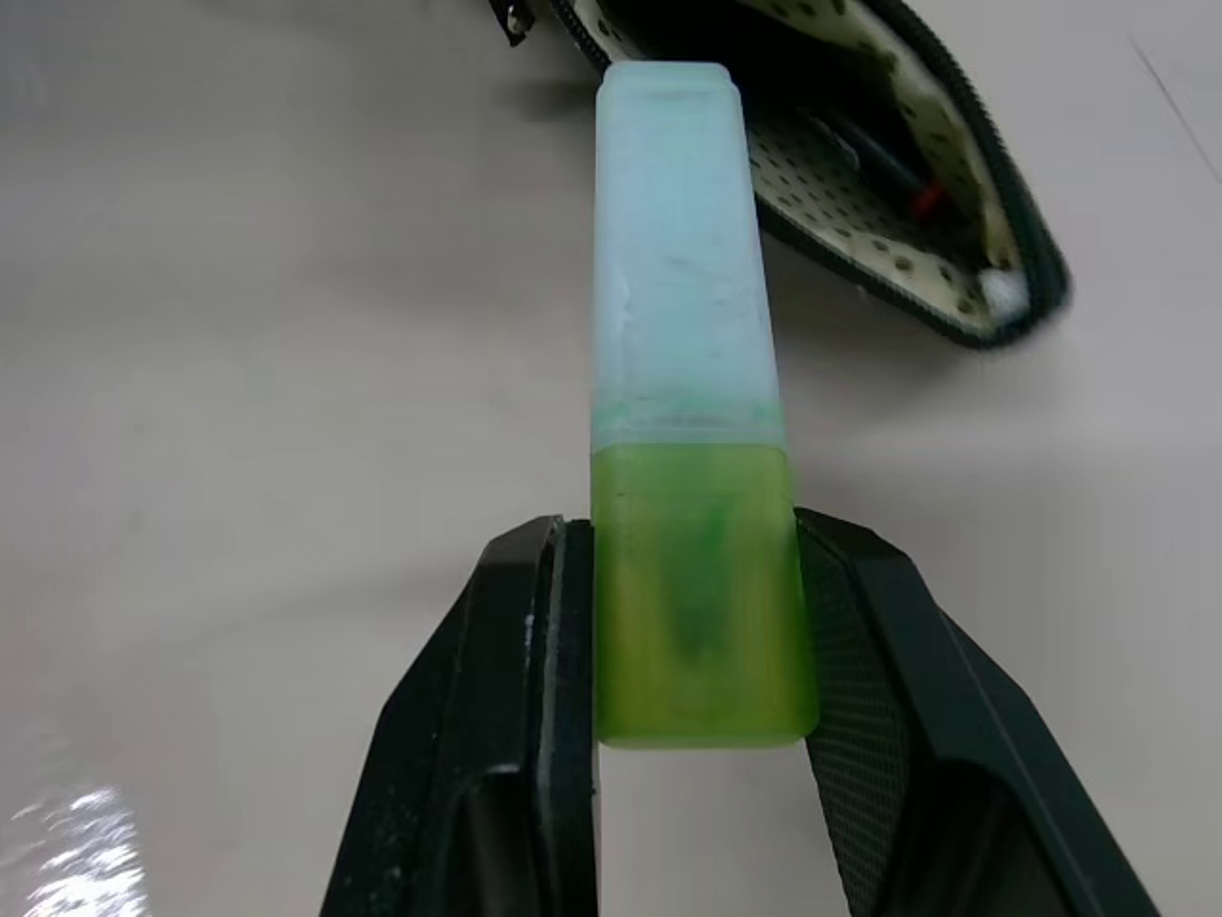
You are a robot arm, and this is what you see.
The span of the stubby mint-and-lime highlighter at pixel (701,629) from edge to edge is 0.024 metres.
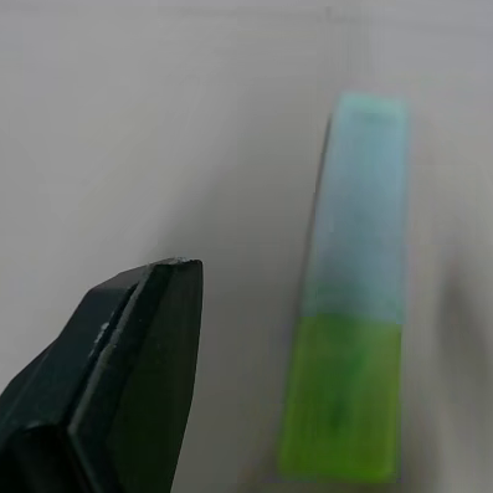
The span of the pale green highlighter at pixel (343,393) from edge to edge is 0.026 metres.
